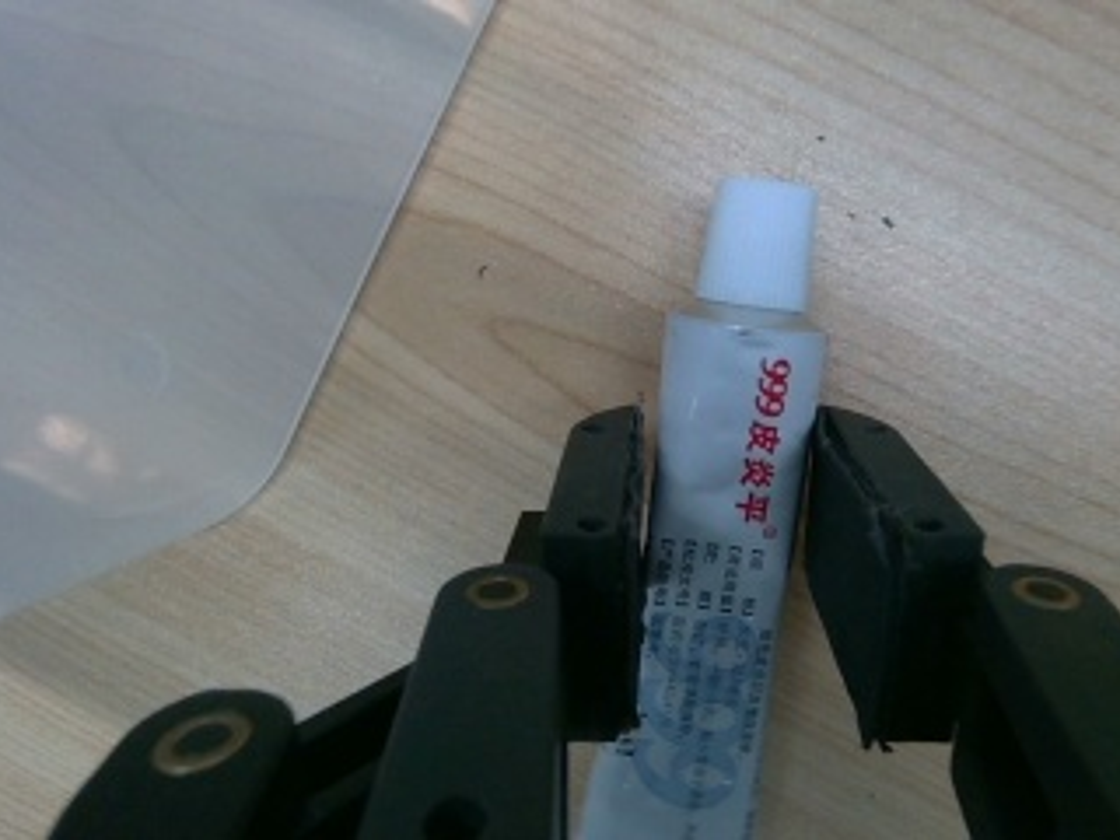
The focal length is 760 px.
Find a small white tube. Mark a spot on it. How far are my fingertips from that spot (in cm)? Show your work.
Where the fingertips would meet: at (723, 463), depth ~ 11.2 cm
Small white tube: at (740, 358), depth ~ 8.5 cm
Ahead = object depth - fingertip depth = 8.5 - 11.2 = -2.7 cm
Right of the fingertips ~ 0.0 cm
Down from the fingertips ~ -1.3 cm
Straight-line distance = sqrt(ahead**2 + right**2 + down**2) = sqrt((-2.7)**2 + 0.0**2 + (-1.3)**2) = 3.0 cm
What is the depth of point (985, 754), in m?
0.067
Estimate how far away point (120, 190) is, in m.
0.118
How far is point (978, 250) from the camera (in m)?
0.112
